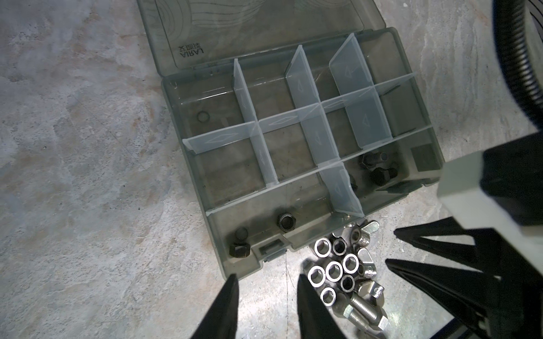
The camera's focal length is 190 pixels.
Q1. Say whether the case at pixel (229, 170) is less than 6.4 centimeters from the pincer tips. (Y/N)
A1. N

